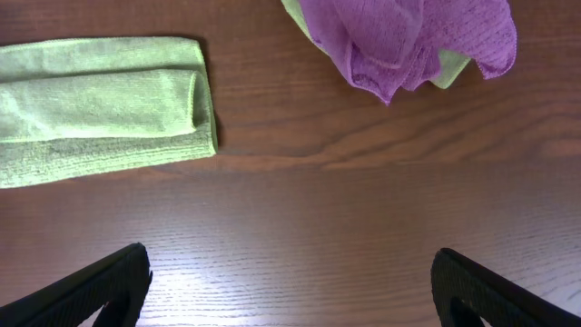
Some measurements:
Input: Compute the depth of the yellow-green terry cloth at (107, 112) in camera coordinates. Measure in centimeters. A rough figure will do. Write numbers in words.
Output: Twenty-seven centimetres
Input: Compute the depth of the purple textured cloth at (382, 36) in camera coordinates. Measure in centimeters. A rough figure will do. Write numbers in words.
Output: Twenty-one centimetres
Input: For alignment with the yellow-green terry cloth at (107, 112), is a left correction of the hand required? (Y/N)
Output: Y
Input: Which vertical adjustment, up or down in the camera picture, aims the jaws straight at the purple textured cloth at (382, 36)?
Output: Up
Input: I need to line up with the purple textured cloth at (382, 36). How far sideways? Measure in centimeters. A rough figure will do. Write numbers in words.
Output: Right: seven centimetres
